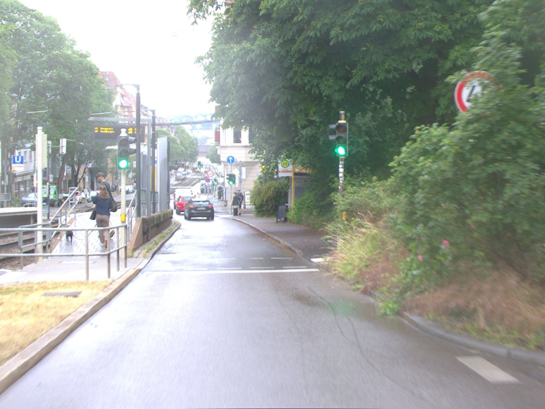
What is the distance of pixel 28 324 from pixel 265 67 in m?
19.3

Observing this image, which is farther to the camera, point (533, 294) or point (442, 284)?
point (442, 284)

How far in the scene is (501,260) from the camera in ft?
39.7

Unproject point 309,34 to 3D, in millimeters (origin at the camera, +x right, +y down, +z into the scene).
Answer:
(982, -4504, 31055)

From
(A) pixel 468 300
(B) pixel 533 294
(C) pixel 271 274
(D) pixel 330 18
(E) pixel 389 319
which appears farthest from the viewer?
(D) pixel 330 18

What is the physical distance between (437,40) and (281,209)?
50585mm

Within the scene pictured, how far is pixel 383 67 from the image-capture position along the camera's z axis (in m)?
29.2

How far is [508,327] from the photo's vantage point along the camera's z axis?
11.6 metres

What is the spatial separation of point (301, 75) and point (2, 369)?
21.7 meters

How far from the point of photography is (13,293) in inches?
734

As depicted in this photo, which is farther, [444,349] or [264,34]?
[264,34]

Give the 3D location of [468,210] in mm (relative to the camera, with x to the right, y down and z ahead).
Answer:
(2027, 64, 12069)

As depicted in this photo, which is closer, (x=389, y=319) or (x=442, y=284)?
(x=442, y=284)

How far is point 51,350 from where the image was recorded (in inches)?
431

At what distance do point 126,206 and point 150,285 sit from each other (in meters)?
11.0

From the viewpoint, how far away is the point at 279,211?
258 ft

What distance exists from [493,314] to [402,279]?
4.13 meters

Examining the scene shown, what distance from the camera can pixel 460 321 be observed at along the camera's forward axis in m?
12.8

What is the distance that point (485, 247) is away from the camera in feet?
40.4

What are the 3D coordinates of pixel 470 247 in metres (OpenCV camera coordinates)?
(2.00, 0.43, 11.78)

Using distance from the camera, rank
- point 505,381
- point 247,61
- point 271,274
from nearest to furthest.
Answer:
point 505,381 → point 271,274 → point 247,61

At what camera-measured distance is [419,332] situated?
13189mm

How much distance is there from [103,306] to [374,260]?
19.1ft
